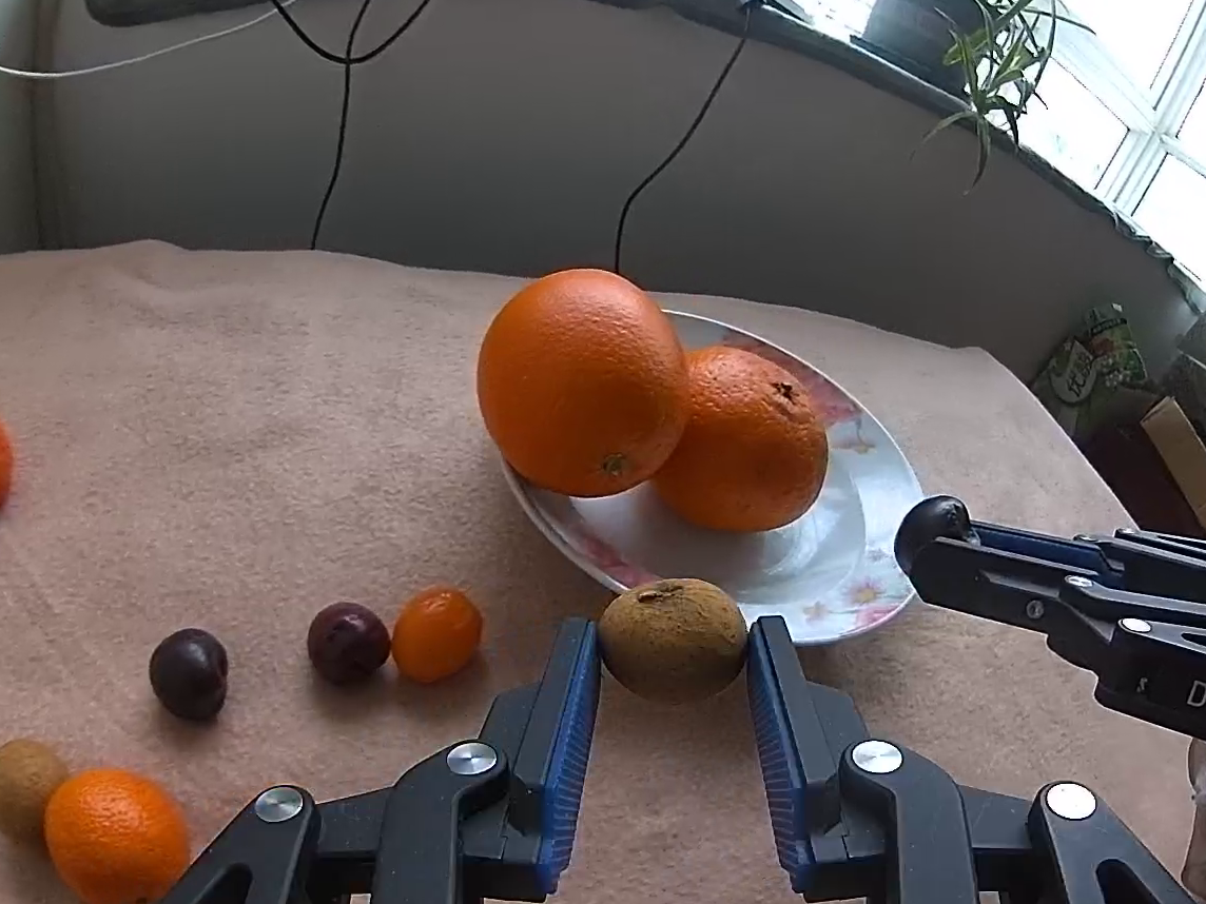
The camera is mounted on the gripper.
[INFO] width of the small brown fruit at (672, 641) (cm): 2.7
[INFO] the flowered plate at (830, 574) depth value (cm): 24.1
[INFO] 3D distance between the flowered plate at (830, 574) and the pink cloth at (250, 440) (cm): 22.5
